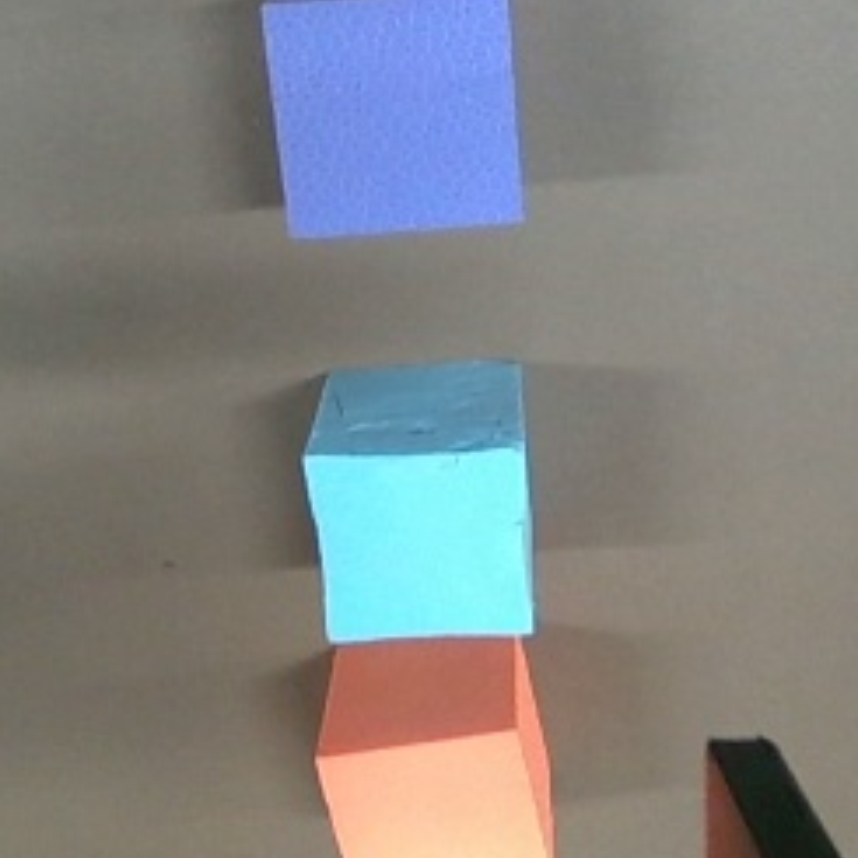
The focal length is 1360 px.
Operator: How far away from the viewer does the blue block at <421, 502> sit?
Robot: ~37.1 centimeters
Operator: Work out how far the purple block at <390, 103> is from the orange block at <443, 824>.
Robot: ~22.0 centimeters
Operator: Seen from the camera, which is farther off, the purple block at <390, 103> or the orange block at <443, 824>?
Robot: The orange block
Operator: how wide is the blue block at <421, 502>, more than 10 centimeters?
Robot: No
